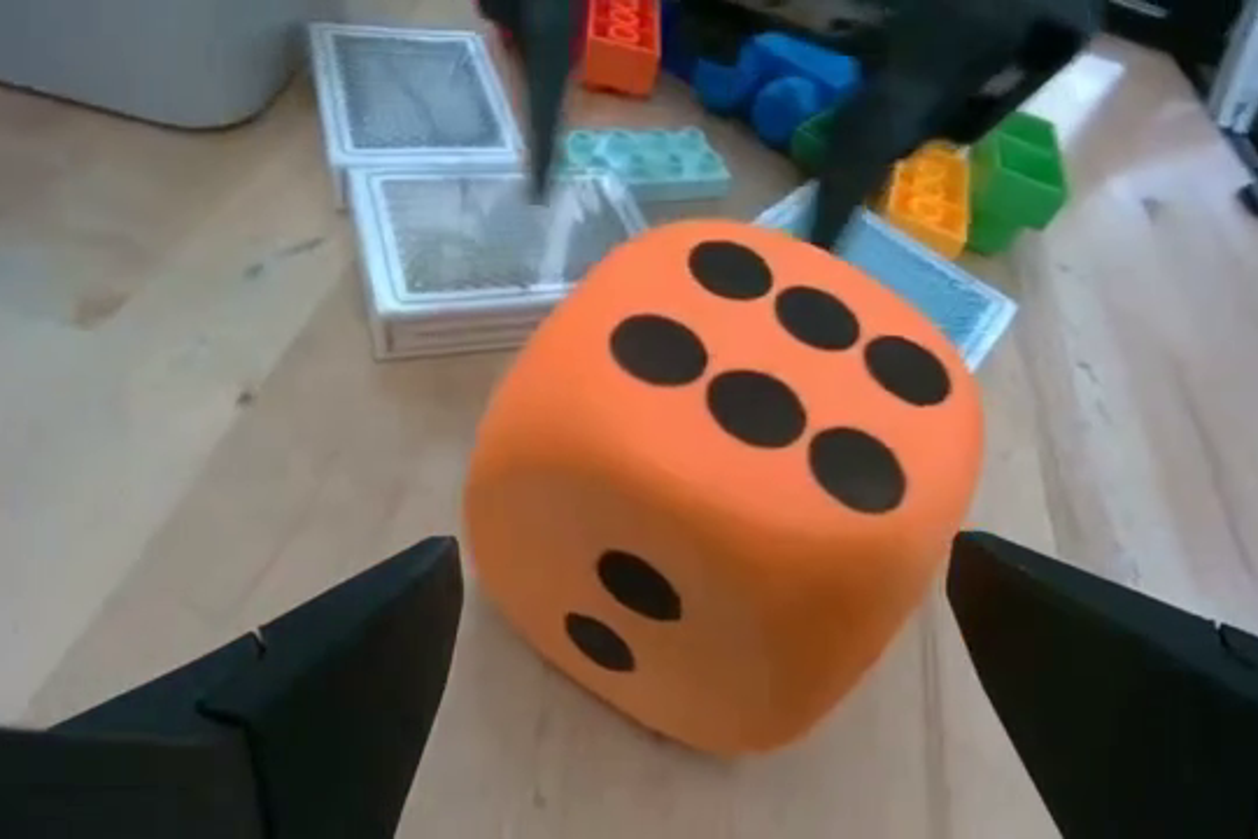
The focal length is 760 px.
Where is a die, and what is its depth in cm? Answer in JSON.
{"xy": [730, 476], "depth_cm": 10.7}
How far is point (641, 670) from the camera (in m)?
0.144
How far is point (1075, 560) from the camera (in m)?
0.230
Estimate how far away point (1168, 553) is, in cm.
24.1
